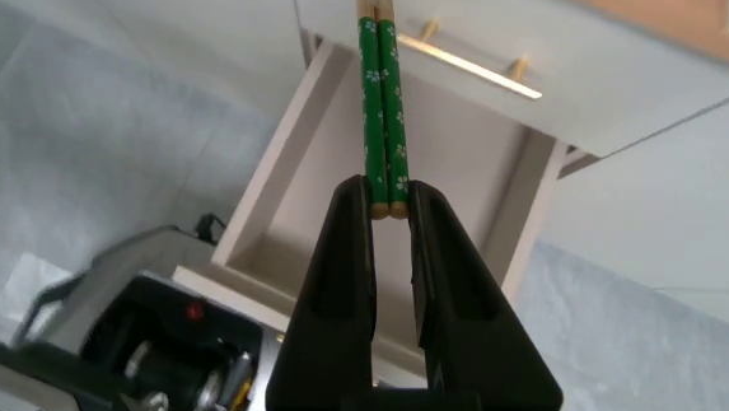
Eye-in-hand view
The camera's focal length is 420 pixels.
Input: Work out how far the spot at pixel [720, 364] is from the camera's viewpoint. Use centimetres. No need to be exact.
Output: Around 102 cm.
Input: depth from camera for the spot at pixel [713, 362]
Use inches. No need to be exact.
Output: Close to 40 in.
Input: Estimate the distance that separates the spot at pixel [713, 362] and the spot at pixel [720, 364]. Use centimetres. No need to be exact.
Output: Somewhere around 2 cm.
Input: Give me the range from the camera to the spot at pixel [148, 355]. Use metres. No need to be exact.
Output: Around 0.76 m.
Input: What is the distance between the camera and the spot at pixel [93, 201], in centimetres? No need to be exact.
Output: 103 cm, roughly.
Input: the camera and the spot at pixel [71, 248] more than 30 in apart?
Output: Yes.
